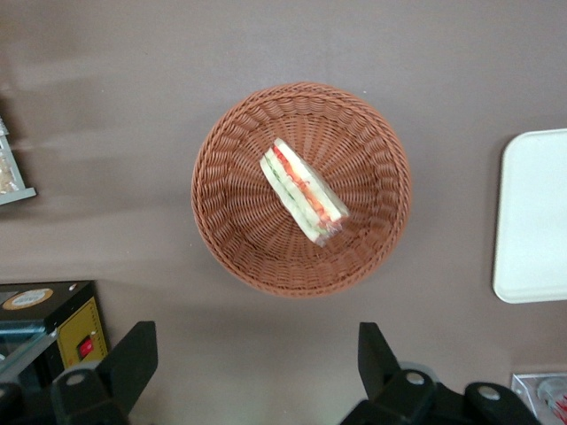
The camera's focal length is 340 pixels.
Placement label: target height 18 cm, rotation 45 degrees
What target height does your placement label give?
18 cm
Compute the depth of pixel (101, 87) in camera coordinates. Answer in inches. Roughly is fine.
19 in.
What distance is the sandwich located at (302, 191) from the camera at in inches? Roughly is fine.
About 16 in.
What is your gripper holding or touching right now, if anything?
My gripper isn't holding or touching anything.
Estimate the distance from the camera to pixel (506, 109). Answer in inches. Roughly is fine.
Maybe 18 in.
Quick one: depth of the round reddish-brown wicker basket located at (222, 222) in inches? Roughly is fine.
Around 20 in.
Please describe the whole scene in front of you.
I'm looking down at a grey surface with a round reddish-brown wicker basket holding a wrapped sandwich. A white tray with rounded corners is partly visible on the right, and a black and yellow device with a red switch is at the lower left. My two black gripper fingers reach in from the bottom edge, and a clear container is partly in view at the lower right.
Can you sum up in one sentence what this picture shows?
A wrapped sandwich lies in a round woven basket on a grey surface, with a white tray to the right and black gripper fingers at the bottom.
